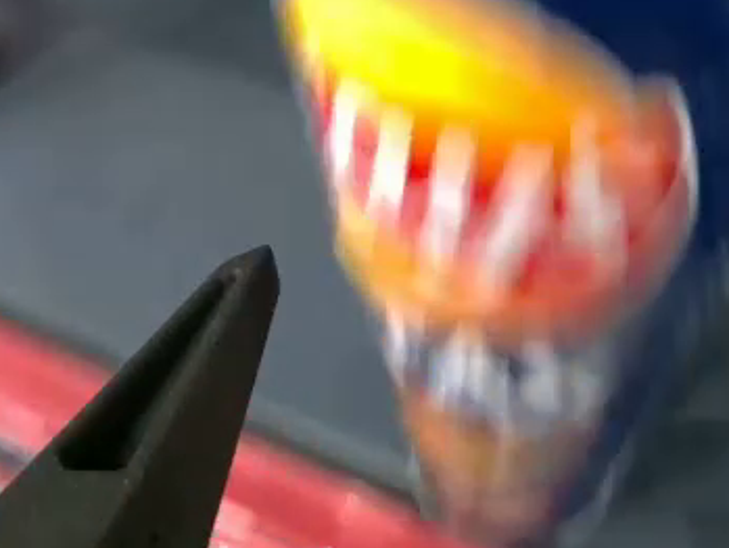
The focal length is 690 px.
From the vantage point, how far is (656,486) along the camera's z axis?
204mm

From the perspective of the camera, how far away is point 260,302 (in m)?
0.12

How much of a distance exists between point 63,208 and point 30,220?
1.3 centimetres

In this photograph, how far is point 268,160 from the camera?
0.30m

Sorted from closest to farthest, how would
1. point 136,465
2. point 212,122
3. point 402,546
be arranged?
point 136,465 → point 402,546 → point 212,122

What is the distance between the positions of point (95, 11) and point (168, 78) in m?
0.07

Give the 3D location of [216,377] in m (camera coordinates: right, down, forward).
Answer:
(-0.020, 0.015, 0.102)

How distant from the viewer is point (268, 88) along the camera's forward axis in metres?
0.33

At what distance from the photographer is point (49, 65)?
0.35m

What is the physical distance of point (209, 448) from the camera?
10.0 cm

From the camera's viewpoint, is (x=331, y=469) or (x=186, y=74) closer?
(x=331, y=469)

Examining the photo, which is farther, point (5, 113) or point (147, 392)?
point (5, 113)

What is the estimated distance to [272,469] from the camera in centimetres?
22.4

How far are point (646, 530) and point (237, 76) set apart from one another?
26.5cm

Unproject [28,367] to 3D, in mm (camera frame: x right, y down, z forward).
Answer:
(-115, 33, 263)

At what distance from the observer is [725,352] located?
0.23m

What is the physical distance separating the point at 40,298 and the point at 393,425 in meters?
0.14

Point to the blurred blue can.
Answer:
(508, 316)
